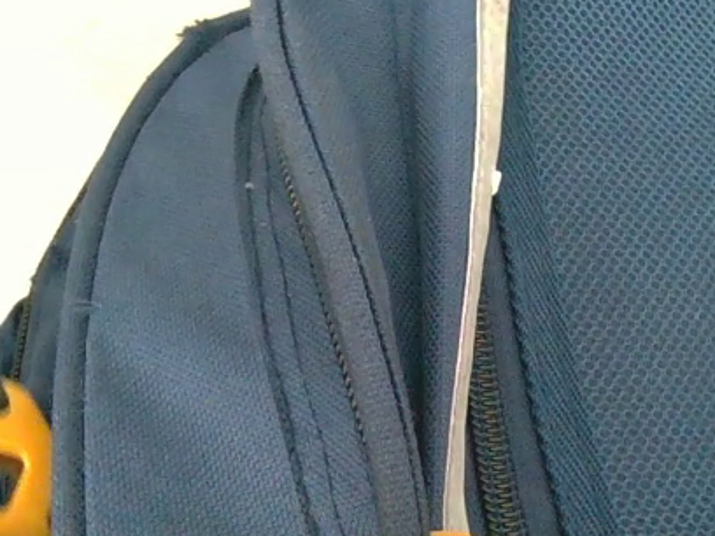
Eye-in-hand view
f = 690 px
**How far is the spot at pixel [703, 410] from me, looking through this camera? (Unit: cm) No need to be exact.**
Approximately 13 cm

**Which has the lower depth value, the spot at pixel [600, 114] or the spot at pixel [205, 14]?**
The spot at pixel [600, 114]

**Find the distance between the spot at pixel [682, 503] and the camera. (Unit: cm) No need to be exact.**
Approximately 13 cm

